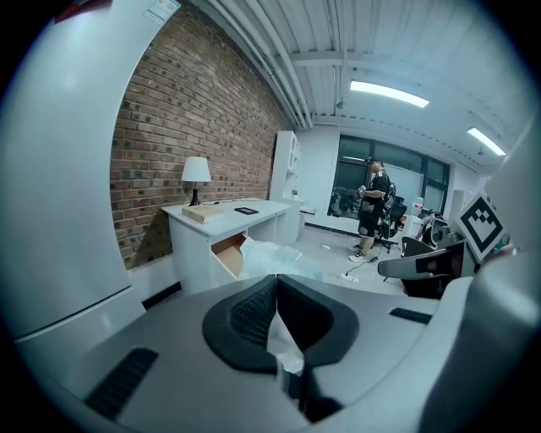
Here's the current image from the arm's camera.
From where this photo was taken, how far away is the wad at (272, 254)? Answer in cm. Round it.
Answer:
12 centimetres
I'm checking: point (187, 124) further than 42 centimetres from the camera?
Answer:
yep
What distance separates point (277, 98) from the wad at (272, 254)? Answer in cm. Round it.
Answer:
268 centimetres
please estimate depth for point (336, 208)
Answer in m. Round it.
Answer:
3.24 metres
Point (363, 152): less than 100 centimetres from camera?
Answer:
nope
